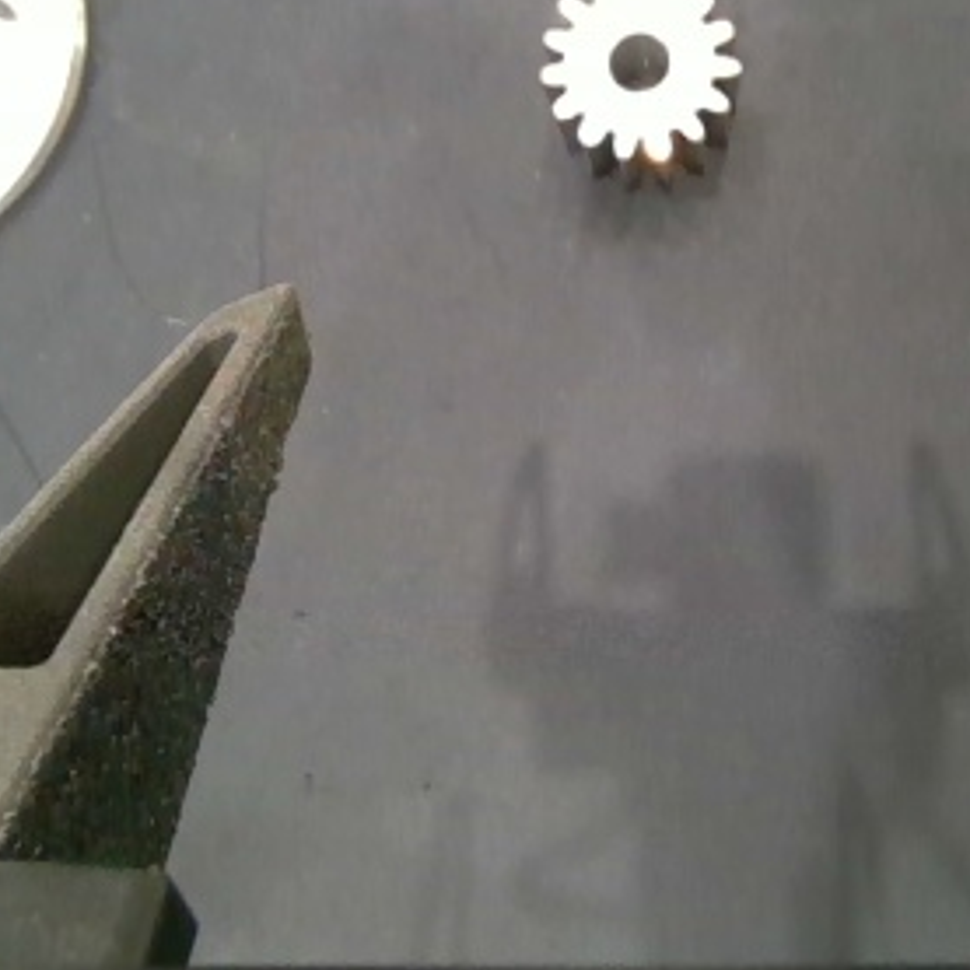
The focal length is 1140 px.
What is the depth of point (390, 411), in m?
0.315
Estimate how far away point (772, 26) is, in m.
0.316
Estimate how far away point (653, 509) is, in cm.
31.0
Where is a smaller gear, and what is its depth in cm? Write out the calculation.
Pixel: (639, 78)
Edges: (551, 50), (730, 99)
Size in pixels = sqrt((730 - 551)^2 + (99 - 50)^2) = 186 px
Real size ≈ 4.7 cm
Distance from the camera = focal length * real size / size in pixels = 1140 * 4.7 / 186 = 28.8 cm
